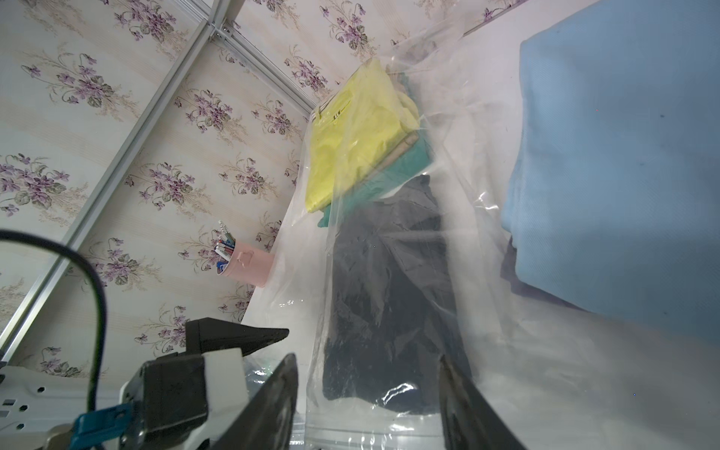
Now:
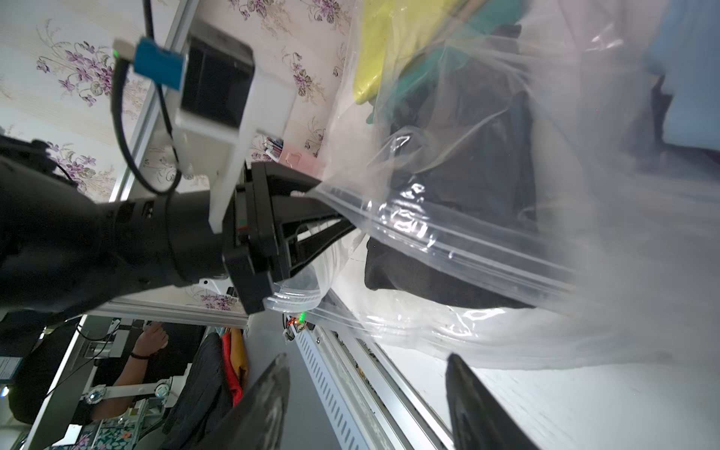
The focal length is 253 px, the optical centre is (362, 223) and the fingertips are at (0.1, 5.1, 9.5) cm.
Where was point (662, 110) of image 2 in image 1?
[514, 260]
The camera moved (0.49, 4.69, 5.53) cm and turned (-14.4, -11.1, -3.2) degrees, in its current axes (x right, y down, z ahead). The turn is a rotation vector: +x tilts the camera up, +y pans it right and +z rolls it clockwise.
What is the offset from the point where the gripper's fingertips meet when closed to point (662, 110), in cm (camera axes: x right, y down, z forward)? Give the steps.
Same point in image 1: (514, 260)
Lens distortion: small, but non-square pixels can throw off triangulation
Depth ≈ 16.8 cm
Right of the camera ≈ 20.0 cm
Down from the camera ≈ -7.0 cm
From the fingertips = (right, down, depth) - fingertips = (20.0, -7.0, 16.8) - (0.1, 5.1, 9.5) = (19.9, -12.1, 7.3) cm
If I closed now, would that point be between the fingertips? no
